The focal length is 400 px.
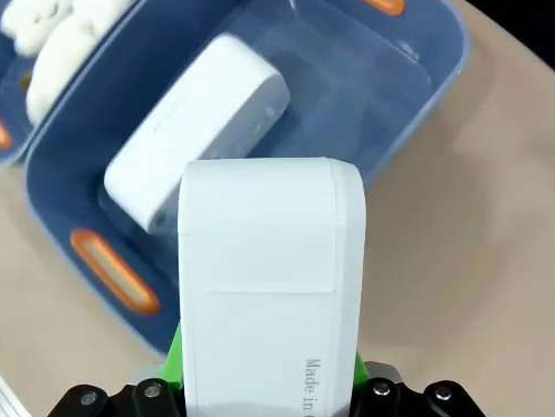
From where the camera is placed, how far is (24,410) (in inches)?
20.00

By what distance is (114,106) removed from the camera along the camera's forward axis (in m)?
0.303

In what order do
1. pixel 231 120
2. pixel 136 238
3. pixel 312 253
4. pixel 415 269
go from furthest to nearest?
1. pixel 136 238
2. pixel 415 269
3. pixel 231 120
4. pixel 312 253

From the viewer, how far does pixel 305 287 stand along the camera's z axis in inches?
3.74

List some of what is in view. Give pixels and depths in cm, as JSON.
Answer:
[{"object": "held clock", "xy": [269, 306], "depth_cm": 9.5}, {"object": "basket", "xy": [436, 40], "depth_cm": 25.4}]

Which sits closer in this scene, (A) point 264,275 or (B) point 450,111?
(A) point 264,275

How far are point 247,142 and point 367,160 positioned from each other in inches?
3.65

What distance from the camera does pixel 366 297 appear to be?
0.975 feet

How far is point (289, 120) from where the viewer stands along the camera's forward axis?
1.046 feet

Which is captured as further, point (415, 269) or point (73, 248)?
point (415, 269)

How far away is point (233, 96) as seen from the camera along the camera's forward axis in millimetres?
245

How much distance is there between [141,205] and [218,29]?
18.5cm

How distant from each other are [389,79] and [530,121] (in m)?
0.127

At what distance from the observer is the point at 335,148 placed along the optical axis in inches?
12.17

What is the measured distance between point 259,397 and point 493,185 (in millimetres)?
268

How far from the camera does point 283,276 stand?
95mm

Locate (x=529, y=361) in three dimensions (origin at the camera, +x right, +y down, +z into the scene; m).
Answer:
(0.206, 0.118, 0.265)

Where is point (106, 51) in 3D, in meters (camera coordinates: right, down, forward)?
(-0.120, -0.115, 0.258)
